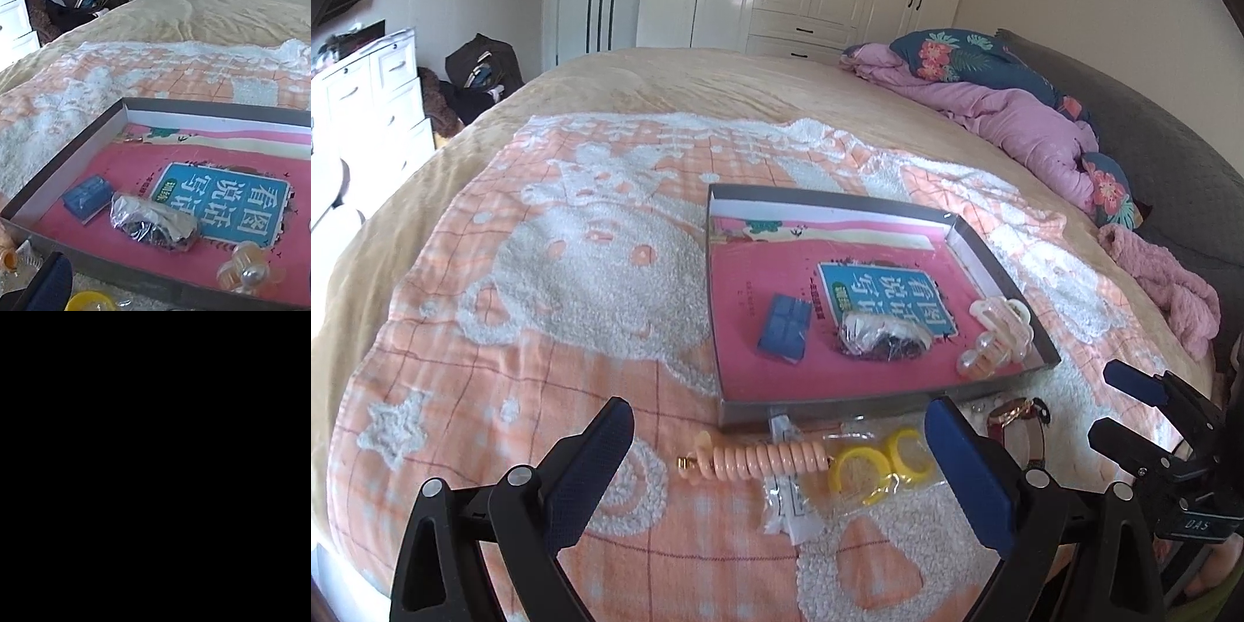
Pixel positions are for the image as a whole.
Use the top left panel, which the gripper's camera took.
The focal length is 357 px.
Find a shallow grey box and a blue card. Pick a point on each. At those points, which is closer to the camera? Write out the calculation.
Shallow grey box: at (61, 162), depth ≈ 35.3 cm
Blue card: at (87, 197), depth ≈ 30.7 cm
Depths: 30.7 < 35.3
Answer: blue card
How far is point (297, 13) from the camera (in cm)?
89.7
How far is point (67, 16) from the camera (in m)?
1.75
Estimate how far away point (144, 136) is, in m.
0.43
